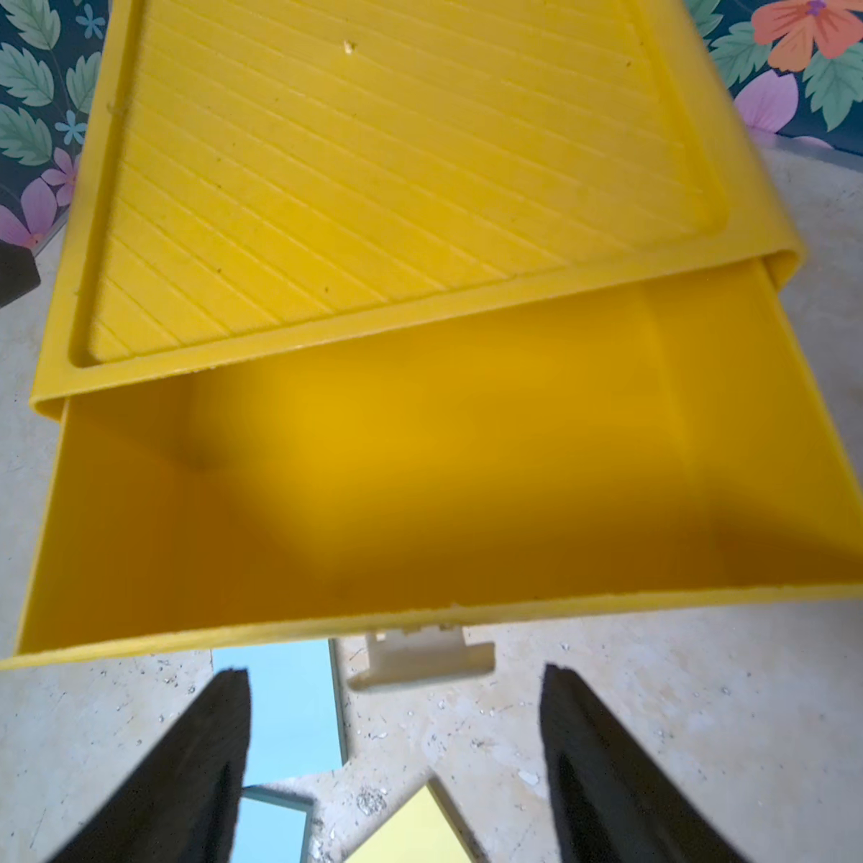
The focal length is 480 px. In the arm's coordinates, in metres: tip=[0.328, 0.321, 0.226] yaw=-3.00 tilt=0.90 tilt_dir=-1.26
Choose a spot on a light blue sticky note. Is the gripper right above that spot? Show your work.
Light blue sticky note: pixel (298, 729)
Going straight down, the gripper lands at: (457, 666)
Offset right in the image ≈ -0.093 m
Offset up in the image ≈ -0.032 m
Image right, in the arm's axes = (cos(yaw), sin(yaw)) = (cos(-3.00), sin(-3.00)) = (-0.990, -0.141)
Image up, in the arm's axes = (-sin(yaw), cos(yaw)) = (0.141, -0.990)
Move = offset right × image right + offset up × image up = -0.093 × (-0.990, -0.141) + (-0.032) × (0.141, -0.990) = (0.088, 0.045) m
Goal = tip + move = (0.328, 0.321) + (0.088, 0.045) = (0.416, 0.366) m
Length of the move = √(0.088² + 0.045²) = 0.099 m
Lined up (within 0.02 m)? 0.099 ≥ 0.02, so no
